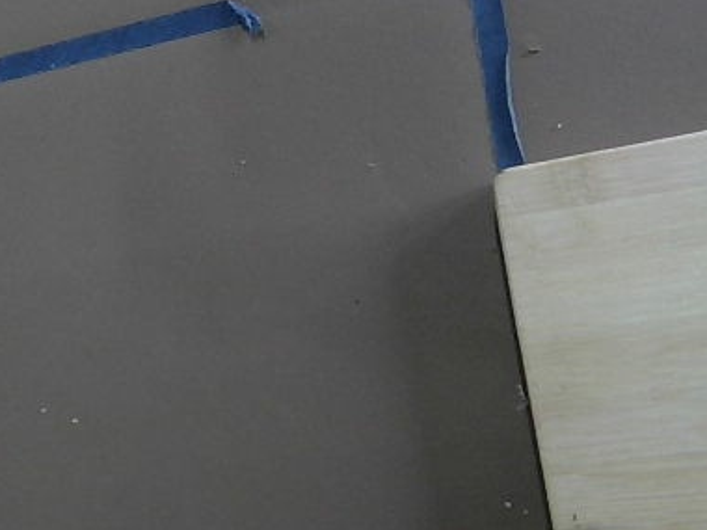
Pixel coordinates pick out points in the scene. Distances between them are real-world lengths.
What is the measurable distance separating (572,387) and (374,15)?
0.456ft

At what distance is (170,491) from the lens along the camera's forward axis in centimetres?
31.4

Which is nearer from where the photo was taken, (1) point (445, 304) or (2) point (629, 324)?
(2) point (629, 324)

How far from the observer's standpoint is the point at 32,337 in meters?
0.327

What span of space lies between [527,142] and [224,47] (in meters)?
0.113

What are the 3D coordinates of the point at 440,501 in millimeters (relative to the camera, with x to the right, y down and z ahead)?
(28, 78, 290)

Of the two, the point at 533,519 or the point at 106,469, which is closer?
the point at 533,519

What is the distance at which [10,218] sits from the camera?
0.329 m

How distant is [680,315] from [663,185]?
3.8 centimetres

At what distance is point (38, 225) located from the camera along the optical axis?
0.326 metres

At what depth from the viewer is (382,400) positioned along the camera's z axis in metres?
0.294

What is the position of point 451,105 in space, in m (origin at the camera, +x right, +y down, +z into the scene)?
(0.033, -0.054, 0.287)

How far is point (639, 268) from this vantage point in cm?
25.7

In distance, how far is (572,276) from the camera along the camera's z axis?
26.2 centimetres

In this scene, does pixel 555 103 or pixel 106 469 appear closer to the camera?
pixel 555 103

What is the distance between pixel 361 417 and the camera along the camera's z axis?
296 millimetres

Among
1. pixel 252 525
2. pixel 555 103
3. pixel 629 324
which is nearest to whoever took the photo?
pixel 629 324

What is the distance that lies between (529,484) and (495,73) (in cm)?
13.4

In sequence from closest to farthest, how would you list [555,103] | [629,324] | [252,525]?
1. [629,324]
2. [555,103]
3. [252,525]

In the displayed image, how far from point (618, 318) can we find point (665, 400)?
0.027m

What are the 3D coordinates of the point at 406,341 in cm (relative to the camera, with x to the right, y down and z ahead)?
(1.8, 2.6, 29.2)

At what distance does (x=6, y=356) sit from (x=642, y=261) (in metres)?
0.234

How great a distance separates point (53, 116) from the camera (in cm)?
32.4
